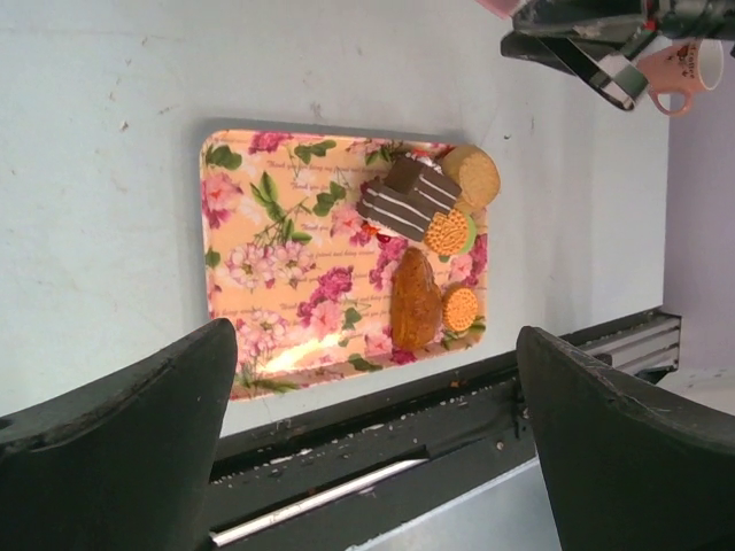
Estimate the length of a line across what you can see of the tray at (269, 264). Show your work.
Actual span ≈ 21.5 cm
Edges: (339, 136), (353, 375)
Apparent span = √((353 - 339)² + (375 - 136)²) = 239 px
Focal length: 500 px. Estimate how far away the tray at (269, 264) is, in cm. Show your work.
Depth = focal length × actual span / apparent span = 500 × 21.5 / 239 = 45.0 cm
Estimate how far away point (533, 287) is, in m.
0.607
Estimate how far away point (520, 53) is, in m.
0.350
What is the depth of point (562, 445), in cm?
11.3
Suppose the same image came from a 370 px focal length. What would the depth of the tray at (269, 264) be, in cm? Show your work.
Depth = focal length × actual span / apparent span = 370 × 21.5 / 239 = 33.3 cm
